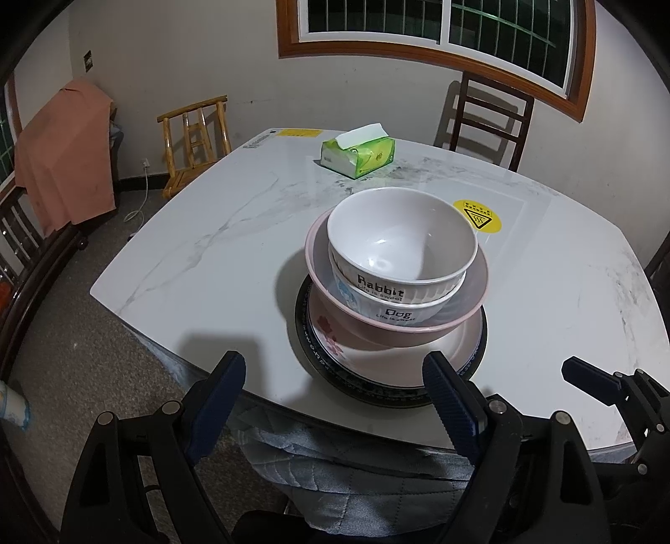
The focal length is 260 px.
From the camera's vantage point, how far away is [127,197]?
5.492 ft

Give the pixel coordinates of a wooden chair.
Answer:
(193, 142)

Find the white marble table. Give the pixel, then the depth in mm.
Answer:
(218,234), 369 mm

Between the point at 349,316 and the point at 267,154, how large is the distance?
0.553 meters

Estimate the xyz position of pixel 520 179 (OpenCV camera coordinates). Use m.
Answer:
(0.521, -0.293, 0.535)

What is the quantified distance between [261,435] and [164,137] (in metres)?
1.448

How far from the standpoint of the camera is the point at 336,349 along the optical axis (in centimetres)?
21.7

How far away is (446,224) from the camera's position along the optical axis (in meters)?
0.207

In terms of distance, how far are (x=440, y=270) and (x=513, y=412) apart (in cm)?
15.9

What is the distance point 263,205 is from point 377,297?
319mm

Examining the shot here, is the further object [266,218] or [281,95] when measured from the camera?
[281,95]

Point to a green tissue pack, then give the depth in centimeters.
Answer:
(358, 153), 43.6 centimeters

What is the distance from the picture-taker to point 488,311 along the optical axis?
10.88 inches

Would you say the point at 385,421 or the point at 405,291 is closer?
the point at 405,291

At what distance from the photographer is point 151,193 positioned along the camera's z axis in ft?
5.400

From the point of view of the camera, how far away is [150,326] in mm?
266

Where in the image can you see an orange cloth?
(63, 147)

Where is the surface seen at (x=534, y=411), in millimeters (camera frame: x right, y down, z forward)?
(219, 138, 193)

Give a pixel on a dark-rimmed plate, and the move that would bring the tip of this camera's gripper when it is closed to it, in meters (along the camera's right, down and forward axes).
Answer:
[308,343], offset (-0.022, 0.016, 0.088)

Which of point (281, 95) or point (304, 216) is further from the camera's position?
point (281, 95)

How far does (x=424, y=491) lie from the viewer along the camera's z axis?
0.588 ft

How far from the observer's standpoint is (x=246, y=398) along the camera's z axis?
0.230 meters
